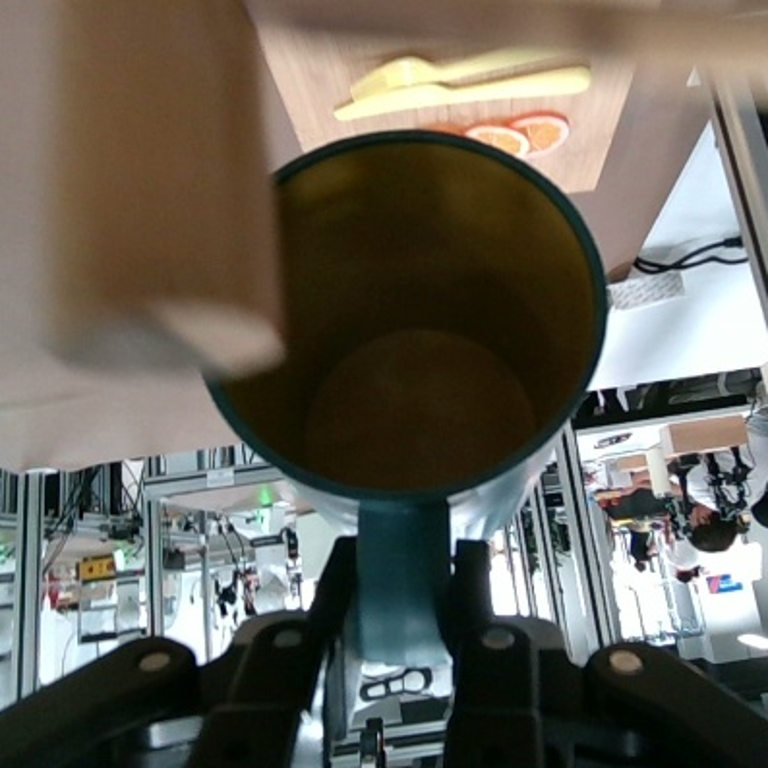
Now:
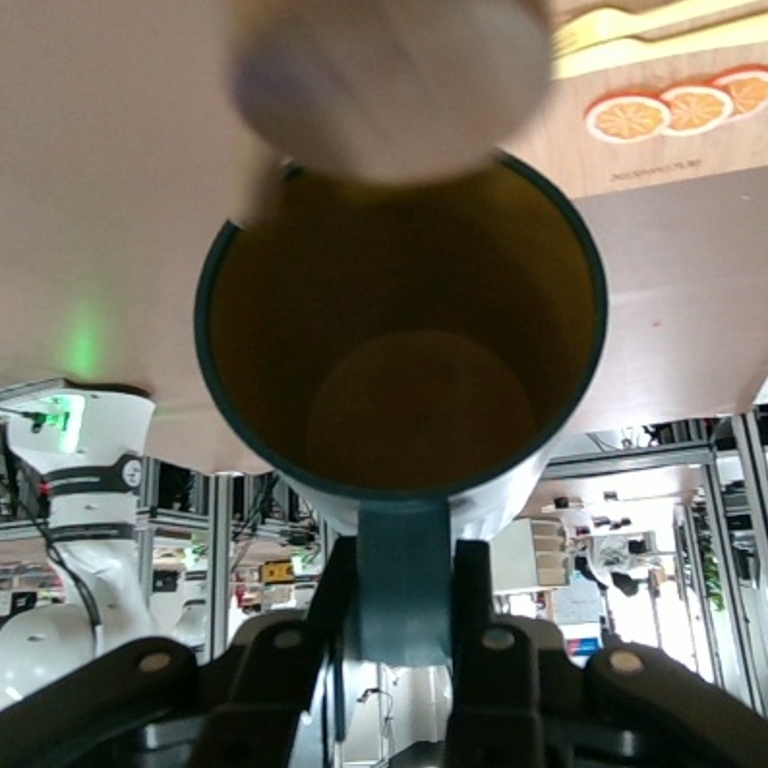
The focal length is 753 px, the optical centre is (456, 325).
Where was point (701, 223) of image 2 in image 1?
hidden
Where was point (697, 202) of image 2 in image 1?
hidden
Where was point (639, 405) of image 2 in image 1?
hidden
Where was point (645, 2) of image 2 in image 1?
[446, 53]
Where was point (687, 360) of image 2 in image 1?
hidden
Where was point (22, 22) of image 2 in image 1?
out of view
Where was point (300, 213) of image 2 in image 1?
moved
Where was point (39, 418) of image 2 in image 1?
out of view
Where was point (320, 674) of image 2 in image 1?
on the gripper
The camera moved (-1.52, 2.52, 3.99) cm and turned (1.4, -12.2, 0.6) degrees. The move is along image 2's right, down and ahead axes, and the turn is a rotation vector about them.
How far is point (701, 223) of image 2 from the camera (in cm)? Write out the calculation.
In image 1: hidden, so can't triangulate
Depth ≈ 72.6 cm
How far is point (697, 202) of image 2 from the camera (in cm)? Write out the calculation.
In image 1: hidden, so can't triangulate
Depth ≈ 68.6 cm
